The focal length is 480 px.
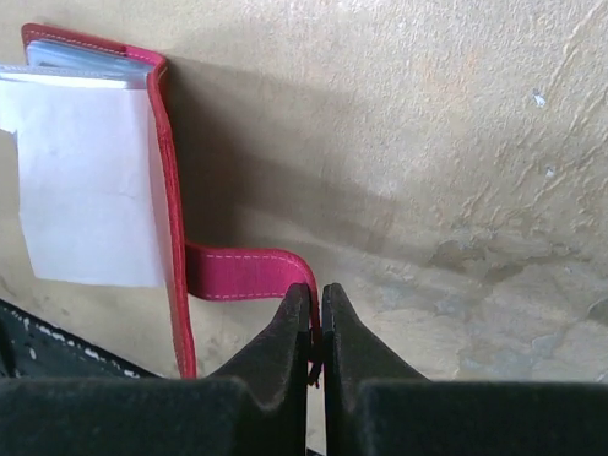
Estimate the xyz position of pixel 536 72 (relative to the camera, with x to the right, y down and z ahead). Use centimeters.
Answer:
(5.9, -3.9, 12.0)

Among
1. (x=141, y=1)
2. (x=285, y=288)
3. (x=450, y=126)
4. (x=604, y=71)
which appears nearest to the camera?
(x=604, y=71)

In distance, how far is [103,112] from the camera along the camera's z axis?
7.04 inches

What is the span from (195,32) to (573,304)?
0.15m

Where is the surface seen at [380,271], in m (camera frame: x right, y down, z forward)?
(0.027, 0.016, 0.170)

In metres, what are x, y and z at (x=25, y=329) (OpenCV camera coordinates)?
(-0.208, 0.075, 0.361)

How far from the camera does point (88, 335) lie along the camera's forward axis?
1.039 ft

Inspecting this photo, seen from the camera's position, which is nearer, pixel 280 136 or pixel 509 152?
pixel 509 152

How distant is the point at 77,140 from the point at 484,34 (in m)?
0.15

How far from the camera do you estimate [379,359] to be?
0.09 metres

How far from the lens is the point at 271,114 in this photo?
0.555 feet

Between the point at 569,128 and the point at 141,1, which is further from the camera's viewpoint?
the point at 141,1

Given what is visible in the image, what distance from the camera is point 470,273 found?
152 millimetres

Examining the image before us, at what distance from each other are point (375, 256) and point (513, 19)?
0.278 feet

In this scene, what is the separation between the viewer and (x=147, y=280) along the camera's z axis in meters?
0.21

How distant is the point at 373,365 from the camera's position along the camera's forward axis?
83 mm

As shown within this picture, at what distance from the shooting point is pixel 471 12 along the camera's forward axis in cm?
12.3

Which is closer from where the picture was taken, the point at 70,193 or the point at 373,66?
the point at 373,66

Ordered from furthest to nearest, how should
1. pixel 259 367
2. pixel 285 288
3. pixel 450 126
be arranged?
pixel 285 288 > pixel 450 126 > pixel 259 367

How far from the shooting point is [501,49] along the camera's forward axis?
12.2 centimetres

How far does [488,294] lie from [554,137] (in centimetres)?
5.3

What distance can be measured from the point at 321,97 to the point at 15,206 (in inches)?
9.16

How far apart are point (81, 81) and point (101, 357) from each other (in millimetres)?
203
